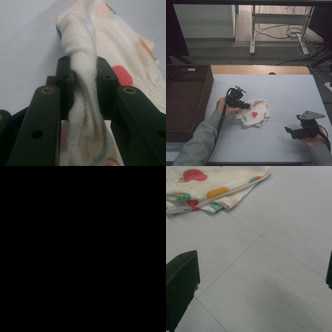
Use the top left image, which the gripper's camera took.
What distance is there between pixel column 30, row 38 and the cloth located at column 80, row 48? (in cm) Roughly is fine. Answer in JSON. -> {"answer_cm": 6}
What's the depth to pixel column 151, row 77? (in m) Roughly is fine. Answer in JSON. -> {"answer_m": 0.14}
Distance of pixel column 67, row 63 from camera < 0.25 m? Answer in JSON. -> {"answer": true}
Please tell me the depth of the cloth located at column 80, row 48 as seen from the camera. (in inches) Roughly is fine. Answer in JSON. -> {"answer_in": 4}
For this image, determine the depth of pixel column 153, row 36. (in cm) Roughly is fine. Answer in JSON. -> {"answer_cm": 19}
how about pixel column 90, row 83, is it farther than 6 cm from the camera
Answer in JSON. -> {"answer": true}
